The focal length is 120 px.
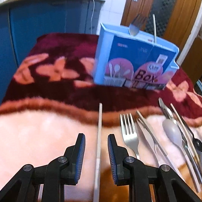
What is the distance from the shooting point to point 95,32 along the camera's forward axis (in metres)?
1.379

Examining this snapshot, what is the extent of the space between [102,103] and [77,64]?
0.131 metres

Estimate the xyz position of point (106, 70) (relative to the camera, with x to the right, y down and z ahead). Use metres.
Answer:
(0.010, -0.056, 0.208)

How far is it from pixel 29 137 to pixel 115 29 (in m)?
0.242

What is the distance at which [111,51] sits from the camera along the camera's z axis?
0.176 metres

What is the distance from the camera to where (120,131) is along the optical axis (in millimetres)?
171

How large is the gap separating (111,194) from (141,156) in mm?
69

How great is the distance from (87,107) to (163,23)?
149.3 centimetres

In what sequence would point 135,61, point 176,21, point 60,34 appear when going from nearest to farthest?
point 135,61, point 60,34, point 176,21

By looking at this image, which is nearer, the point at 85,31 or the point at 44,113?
the point at 44,113

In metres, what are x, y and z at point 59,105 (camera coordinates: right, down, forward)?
(-0.068, 0.007, 0.181)

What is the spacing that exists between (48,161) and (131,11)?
5.077ft

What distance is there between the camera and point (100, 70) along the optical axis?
0.214 metres

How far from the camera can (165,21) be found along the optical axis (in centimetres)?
100.8

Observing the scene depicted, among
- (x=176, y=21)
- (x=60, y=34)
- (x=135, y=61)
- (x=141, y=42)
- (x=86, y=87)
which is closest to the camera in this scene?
(x=141, y=42)

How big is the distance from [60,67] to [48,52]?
0.302 ft

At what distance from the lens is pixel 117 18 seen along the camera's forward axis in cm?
120.8

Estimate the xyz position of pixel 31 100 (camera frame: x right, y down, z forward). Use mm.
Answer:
(-120, -2, 178)

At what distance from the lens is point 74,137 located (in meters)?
0.152

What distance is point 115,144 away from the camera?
9.8cm

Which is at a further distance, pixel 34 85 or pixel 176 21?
pixel 176 21

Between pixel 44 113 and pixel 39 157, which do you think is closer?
pixel 39 157

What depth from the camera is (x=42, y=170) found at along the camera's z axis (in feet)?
0.217
